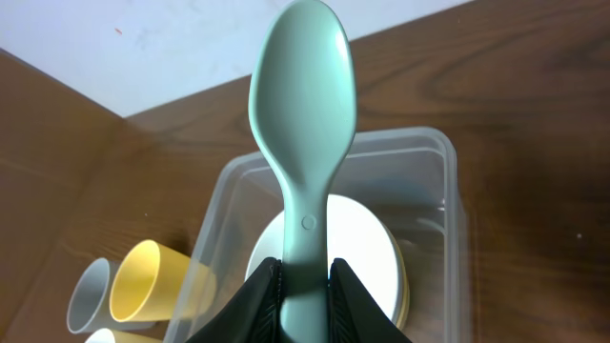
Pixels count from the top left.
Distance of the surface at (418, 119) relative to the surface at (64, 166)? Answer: ~79 centimetres
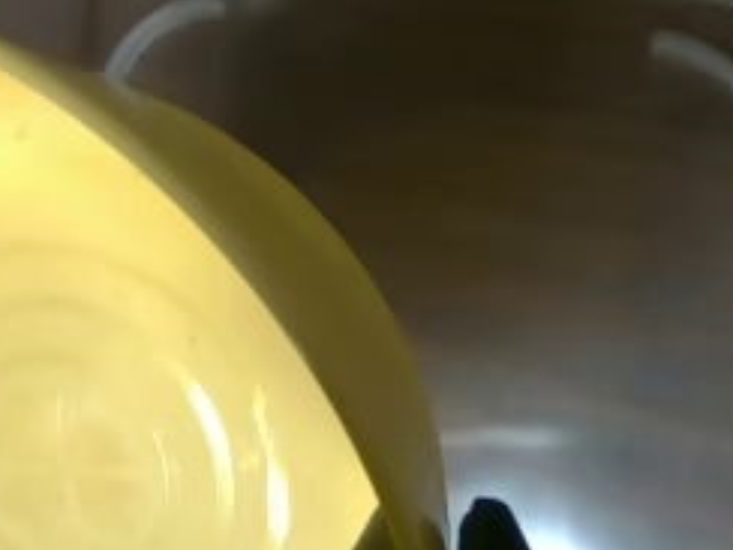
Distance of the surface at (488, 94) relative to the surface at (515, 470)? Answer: ~8 centimetres
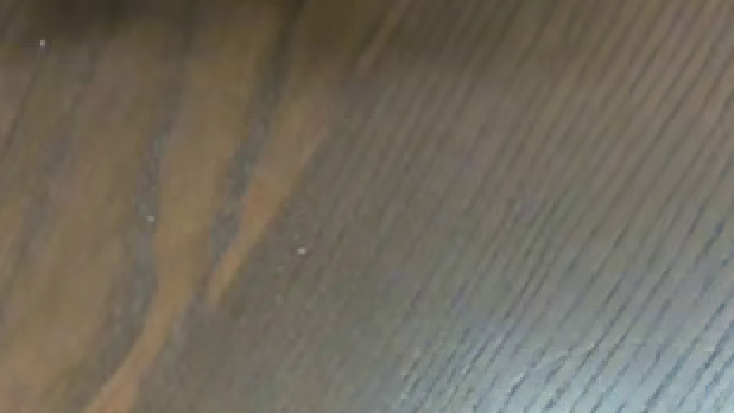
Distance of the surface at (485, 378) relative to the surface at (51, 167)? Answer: ~13 centimetres
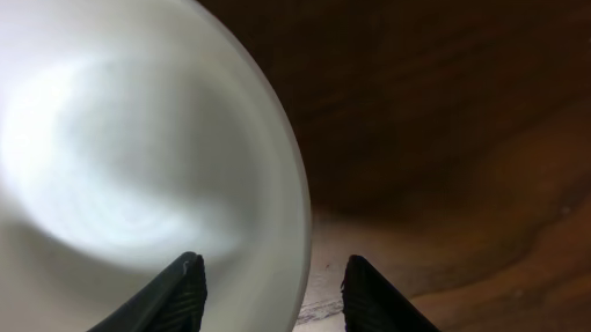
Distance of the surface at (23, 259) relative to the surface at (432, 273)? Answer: ~14 centimetres
